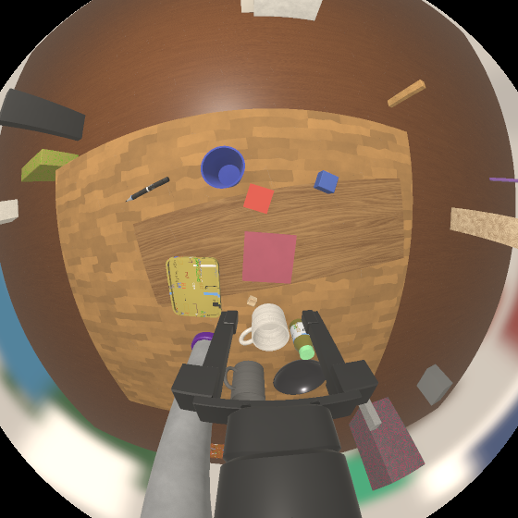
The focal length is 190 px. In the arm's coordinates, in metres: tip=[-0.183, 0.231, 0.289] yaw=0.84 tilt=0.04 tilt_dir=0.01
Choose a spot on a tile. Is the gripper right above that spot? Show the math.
Tile: at (268, 257)
Spot straight below the gripper: (262, 258)
Error right in the image ≈ 0.012 m
Error up in the image ≈ 0.003 m
Image right, in the arm's axes = (cos(yaw), sin(yaw)) = (cos(0.84), sin(0.84)) = (0.667, 0.745)
Image up, in the arm's axes = (-sin(yaw), cos(yaw)) = (-0.745, 0.667)
Move = error right * image right + error up * image up = 0.012 * (0.667, 0.745) + 0.003 * (-0.745, 0.667) = (0.006, 0.011) m
Goal = tip + move = (-0.183, 0.231) + (0.006, 0.011) = (-0.177, 0.242) m
Distance to move = sqrt(0.006^2 + 0.011^2) = 0.013 m
Lined up (within 0.02 m)? 0.013 < 0.02, so yes
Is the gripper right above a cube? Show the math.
Cube: at (252, 301)
Spot straight below the gripper: (262, 258)
Error right in the image ≈ -0.022 m
Error up in the image ≈ -0.089 m
Image right, in the arm's axes = (cos(yaw), sin(yaw)) = (cos(0.84), sin(0.84)) = (0.667, 0.745)
Image up, in the arm's axes = (-sin(yaw), cos(yaw)) = (-0.745, 0.667)
Move = error right * image right + error up * image up = -0.022 * (0.667, 0.745) + (-0.089) * (-0.745, 0.667) = (0.052, -0.076) m
Goal = tip + move = (-0.183, 0.231) + (0.052, -0.076) = (-0.131, 0.155) m
Distance to move = sqrt(0.052^2 + (-0.076)^2) = 0.092 m
Lined up (within 0.02 m)? 0.092 >= 0.02, so no
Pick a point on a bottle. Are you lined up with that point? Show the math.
Bottle: at (302, 339)
Spot straight below the gripper: (262, 258)
Error right in the image ≈ 0.080 m
Error up in the image ≈ -0.152 m
Image right, in the arm's axes = (cos(yaw), sin(yaw)) = (cos(0.84), sin(0.84)) = (0.667, 0.745)
Image up, in the arm's axes = (-sin(yaw), cos(yaw)) = (-0.745, 0.667)
Move = error right * image right + error up * image up = 0.080 * (0.667, 0.745) + (-0.152) * (-0.745, 0.667) = (0.167, -0.042) m
Goal = tip + move = (-0.183, 0.231) + (0.167, -0.042) = (-0.016, 0.189) m
Distance to move = sqrt(0.167^2 + (-0.042)^2) = 0.172 m
Lined up (within 0.02 m)? 0.172 >= 0.02, so no
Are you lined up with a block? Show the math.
Block: at (326, 182)
Spot straight below the gripper: (262, 258)
Error right in the image ≈ 0.116 m
Error up in the image ≈ 0.154 m
Image right, in the arm's axes = (cos(yaw), sin(yaw)) = (cos(0.84), sin(0.84)) = (0.667, 0.745)
Image up, in the arm's axes = (-sin(yaw), cos(yaw)) = (-0.745, 0.667)
Move = error right * image right + error up * image up = 0.116 * (0.667, 0.745) + 0.154 * (-0.745, 0.667) = (-0.037, 0.189) m
Goal = tip + move = (-0.183, 0.231) + (-0.037, 0.189) = (-0.220, 0.420) m
Distance to move = sqrt((-0.037)^2 + 0.189^2) = 0.193 m
Lined up (within 0.02 m)? 0.193 >= 0.02, so no
